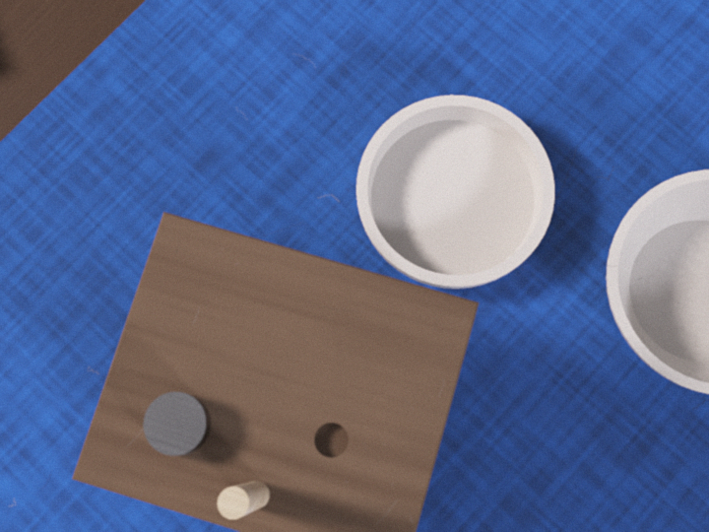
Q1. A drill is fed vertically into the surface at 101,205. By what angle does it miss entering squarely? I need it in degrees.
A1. 0°

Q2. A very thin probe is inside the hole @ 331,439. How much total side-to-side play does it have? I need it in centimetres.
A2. 0.9cm

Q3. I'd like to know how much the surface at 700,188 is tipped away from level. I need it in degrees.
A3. 73°

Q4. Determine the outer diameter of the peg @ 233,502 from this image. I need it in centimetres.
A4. 0.7cm

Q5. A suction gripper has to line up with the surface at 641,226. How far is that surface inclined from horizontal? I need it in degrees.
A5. 64°

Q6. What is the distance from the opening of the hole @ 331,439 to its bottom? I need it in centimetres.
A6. 0.3cm

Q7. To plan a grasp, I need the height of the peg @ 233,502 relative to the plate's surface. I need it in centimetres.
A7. 3.9cm

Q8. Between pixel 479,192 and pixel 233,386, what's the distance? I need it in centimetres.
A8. 12.6cm

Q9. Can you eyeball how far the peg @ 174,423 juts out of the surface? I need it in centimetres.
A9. 0.7cm

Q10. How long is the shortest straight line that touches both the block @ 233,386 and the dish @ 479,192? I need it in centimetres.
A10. 1.3cm

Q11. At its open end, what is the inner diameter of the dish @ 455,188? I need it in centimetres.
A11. 5.8cm

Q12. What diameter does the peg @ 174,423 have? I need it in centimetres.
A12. 1.5cm

